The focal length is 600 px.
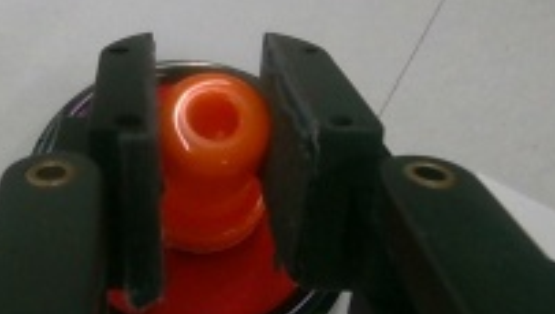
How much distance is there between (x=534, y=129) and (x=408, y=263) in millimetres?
109

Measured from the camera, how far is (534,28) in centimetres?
18.2

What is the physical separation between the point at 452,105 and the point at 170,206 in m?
0.09

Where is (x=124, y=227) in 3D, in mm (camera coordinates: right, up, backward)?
(-20, -9, -77)

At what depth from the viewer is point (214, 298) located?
111mm

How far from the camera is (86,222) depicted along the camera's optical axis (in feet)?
0.20

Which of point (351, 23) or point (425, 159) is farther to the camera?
point (351, 23)

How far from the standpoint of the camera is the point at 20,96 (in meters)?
0.13

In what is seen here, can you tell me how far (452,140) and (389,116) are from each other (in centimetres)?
1.6

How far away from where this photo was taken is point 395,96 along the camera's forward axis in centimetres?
15.9

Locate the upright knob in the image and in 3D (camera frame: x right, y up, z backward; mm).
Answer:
(214,146), at (-11, 2, -97)

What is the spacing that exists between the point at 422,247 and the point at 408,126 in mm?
93

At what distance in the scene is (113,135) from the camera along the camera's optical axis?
7.4 cm

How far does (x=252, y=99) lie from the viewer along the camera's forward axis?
0.10m

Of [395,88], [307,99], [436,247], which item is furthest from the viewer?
[395,88]

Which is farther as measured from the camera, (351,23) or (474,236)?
(351,23)

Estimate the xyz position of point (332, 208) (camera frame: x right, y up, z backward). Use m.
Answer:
(0.007, -0.007, -0.084)

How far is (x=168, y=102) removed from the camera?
99 mm
